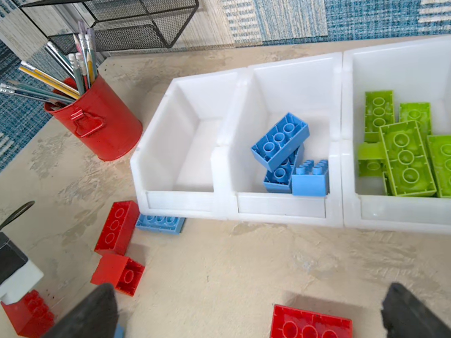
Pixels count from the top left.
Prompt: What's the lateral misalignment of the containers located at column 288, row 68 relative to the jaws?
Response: Right: 5.1 cm.

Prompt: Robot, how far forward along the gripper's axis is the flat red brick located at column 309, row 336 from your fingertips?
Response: 7.7 cm.

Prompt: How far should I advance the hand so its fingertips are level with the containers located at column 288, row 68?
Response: 29.3 cm.

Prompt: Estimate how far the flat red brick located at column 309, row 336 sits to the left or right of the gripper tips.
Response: Right: 4.9 cm.

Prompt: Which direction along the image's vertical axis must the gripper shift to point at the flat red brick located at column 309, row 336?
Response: Down.

